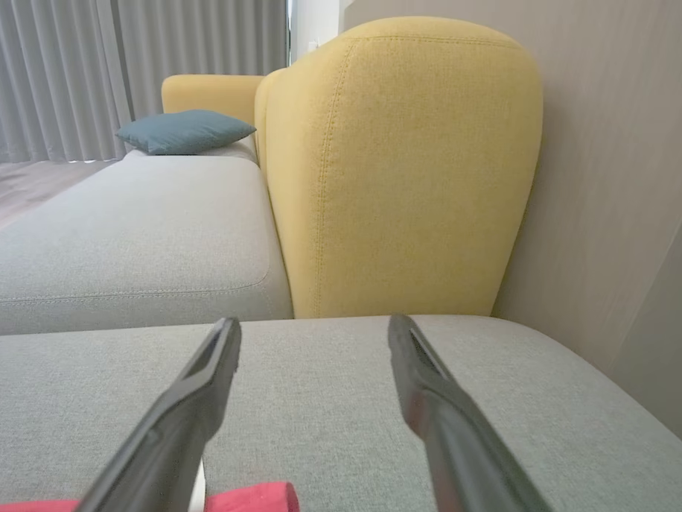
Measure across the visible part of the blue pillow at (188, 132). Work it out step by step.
Actual size ≈ 52.6 cm
Endpoints: (125, 141), (248, 124)
Size in pixels = sqrt((248 - 125)^2 + (141 - 124)^2) = 124 px
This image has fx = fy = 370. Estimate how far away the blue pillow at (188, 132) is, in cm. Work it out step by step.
Distance from the camera = focal length * actual size / size in pixels = 370 * 52.6 / 124 = 157.0 cm
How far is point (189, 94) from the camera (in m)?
2.406
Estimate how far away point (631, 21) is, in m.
0.353
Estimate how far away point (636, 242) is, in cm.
36.9
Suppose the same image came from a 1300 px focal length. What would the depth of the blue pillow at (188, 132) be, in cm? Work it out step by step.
Distance from the camera = focal length * actual size / size in pixels = 1300 * 52.6 / 124 = 551.5 cm
